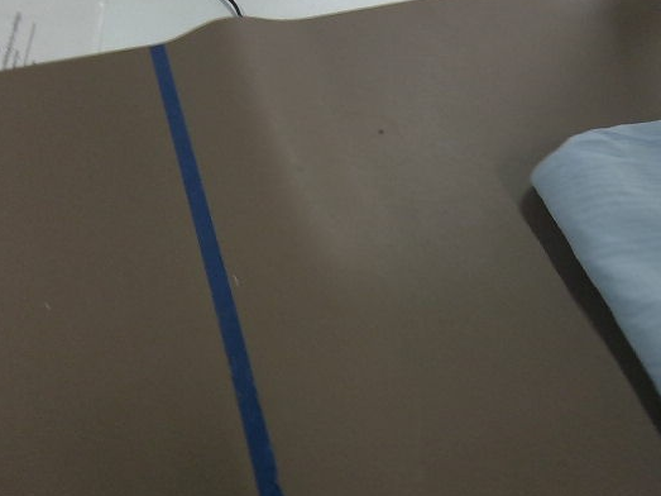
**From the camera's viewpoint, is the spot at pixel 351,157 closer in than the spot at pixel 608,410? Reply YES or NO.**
NO

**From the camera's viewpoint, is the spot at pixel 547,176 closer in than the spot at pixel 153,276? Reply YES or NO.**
NO

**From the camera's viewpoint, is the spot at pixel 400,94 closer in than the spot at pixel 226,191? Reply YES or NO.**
NO

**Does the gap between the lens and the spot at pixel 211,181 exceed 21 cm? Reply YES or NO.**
YES

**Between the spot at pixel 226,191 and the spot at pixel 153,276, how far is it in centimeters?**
about 6.4 cm

